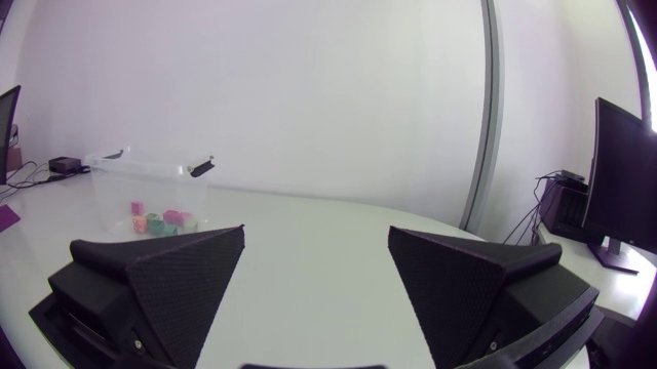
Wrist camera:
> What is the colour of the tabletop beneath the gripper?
White
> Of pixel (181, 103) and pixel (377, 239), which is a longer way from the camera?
Pixel (181, 103)
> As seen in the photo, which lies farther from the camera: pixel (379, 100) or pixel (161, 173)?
Pixel (379, 100)
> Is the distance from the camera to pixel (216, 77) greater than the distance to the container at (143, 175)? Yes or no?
Yes
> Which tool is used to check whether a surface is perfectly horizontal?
A spirit level
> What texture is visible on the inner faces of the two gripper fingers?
The inner faces have a fine, ribbed texture.
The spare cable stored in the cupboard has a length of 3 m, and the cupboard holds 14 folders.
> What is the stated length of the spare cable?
3 m
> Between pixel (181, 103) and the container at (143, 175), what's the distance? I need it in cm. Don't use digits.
Fifty-two centimetres
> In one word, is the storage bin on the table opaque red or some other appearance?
Transparent
